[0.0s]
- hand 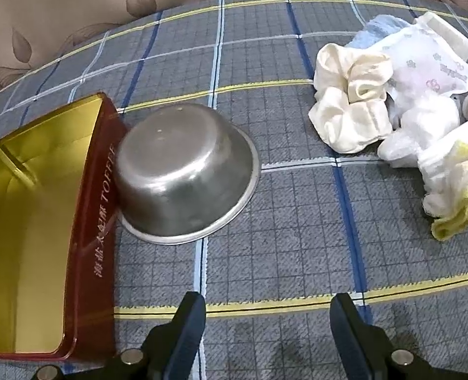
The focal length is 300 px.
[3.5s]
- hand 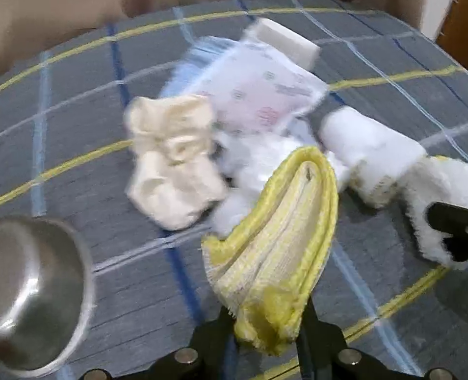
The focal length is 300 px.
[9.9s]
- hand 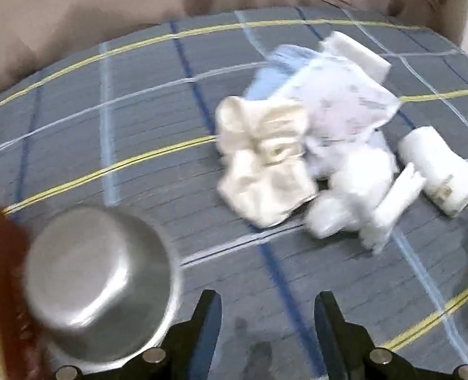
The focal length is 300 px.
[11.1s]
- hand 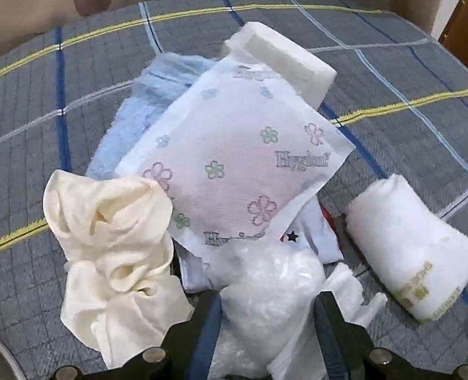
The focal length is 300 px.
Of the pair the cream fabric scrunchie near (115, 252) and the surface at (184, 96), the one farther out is the surface at (184, 96).
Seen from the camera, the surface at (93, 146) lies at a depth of 20 centimeters.
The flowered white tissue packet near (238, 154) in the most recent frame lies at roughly 14 centimeters from the camera.
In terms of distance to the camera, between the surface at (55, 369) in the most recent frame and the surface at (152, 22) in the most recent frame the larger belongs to the surface at (152, 22) in the most recent frame.
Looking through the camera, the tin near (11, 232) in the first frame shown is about 25 centimeters away.
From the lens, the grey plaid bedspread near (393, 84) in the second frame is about 33 centimeters away.
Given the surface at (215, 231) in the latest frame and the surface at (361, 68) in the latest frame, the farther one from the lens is the surface at (361, 68) in the latest frame.
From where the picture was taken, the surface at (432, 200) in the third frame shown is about 22 centimeters away.
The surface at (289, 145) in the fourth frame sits 14 centimeters from the camera.
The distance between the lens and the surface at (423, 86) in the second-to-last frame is 34 centimeters.
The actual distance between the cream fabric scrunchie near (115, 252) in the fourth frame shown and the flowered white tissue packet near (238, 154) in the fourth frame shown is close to 7 centimeters.
